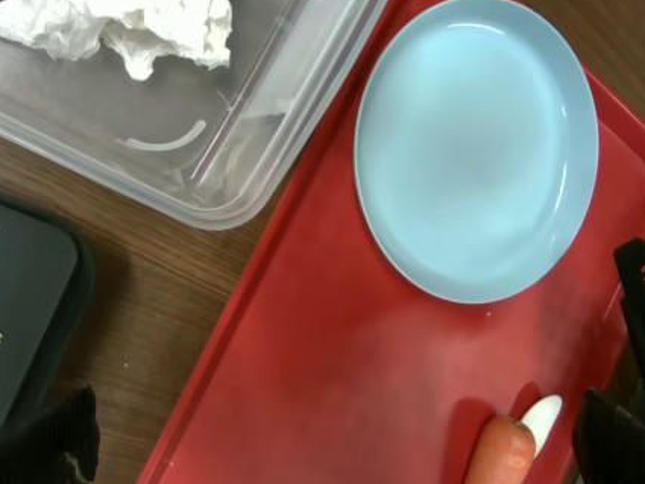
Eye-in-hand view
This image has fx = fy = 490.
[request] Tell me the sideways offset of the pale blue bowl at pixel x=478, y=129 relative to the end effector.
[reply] Roughly 90 mm to the right.
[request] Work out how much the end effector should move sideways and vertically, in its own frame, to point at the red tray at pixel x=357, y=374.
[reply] The gripper should go 12 mm to the right and 138 mm down.
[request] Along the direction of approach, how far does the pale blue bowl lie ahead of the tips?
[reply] Looks like 246 mm.
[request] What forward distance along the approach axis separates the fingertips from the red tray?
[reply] Around 168 mm to go.
